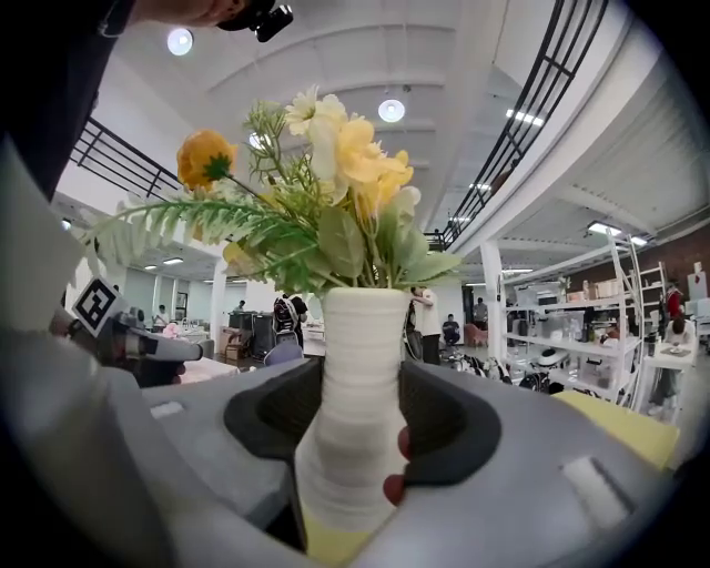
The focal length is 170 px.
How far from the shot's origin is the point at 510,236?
2815mm

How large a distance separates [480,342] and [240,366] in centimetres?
670.1

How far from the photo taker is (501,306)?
7.447 feet

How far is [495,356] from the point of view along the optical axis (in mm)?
2200

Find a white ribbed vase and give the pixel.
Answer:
(353, 412)

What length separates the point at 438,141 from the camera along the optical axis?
393.0 centimetres

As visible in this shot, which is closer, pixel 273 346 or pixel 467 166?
pixel 273 346

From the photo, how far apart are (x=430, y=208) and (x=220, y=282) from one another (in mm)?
7090

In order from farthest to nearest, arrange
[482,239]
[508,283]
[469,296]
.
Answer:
[469,296] → [482,239] → [508,283]

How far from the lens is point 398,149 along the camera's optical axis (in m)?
4.59

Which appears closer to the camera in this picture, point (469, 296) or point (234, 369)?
point (234, 369)

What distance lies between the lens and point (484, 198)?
9.116 ft

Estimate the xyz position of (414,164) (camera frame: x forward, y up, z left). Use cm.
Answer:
(508.1, 407.7, -196.9)

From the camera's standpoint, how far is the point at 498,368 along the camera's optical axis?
1.63m

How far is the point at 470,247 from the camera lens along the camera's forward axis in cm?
309.9

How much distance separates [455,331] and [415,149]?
611.4 cm

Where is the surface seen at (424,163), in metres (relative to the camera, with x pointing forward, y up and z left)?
(5.031, 4.139, -2.333)

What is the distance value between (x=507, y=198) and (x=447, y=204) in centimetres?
521.9
